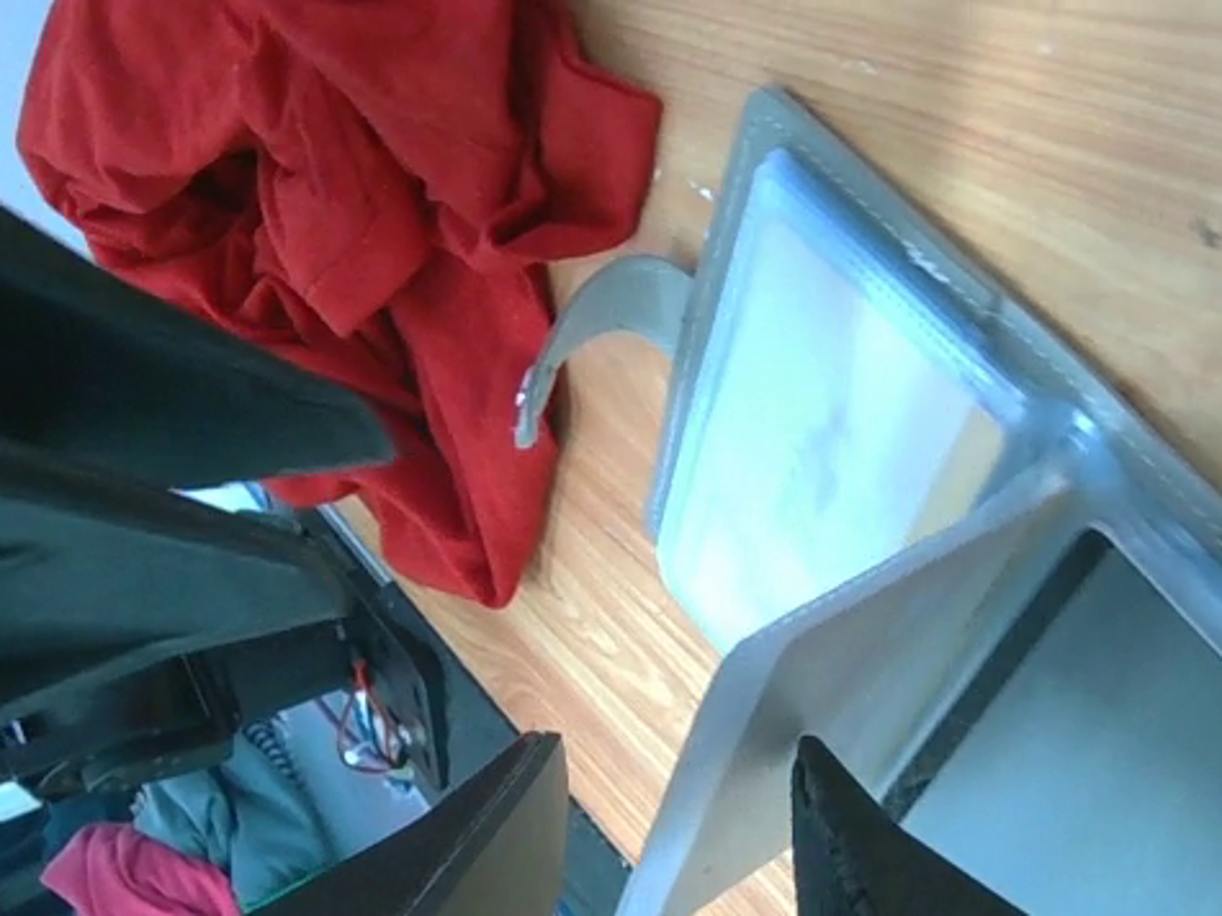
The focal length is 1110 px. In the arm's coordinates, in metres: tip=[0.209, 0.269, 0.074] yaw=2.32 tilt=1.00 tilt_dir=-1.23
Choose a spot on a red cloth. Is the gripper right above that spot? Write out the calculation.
Red cloth: pixel (317, 160)
Where the gripper would land: (974, 628)
Offset right in the image ≈ -0.173 m
Offset up in the image ≈ 0.055 m
Image right, in the arm's axes = (cos(yaw), sin(yaw)) = (cos(2.32), sin(2.32)) = (-0.681, 0.732)
Image up, in the arm's axes = (-sin(yaw), cos(yaw)) = (-0.732, -0.681)
Move = offset right * image right + offset up * image up = -0.173 * (-0.681, 0.732) + 0.055 * (-0.732, -0.681) = (0.078, -0.164) m
New position = tip + move = (0.209, 0.269) + (0.078, -0.164) = (0.287, 0.105) m
Length of the move = sqrt(0.078^2 + (-0.164)^2) = 0.182 m
Lined up (within 0.02 m)? 0.182 >= 0.02, so no
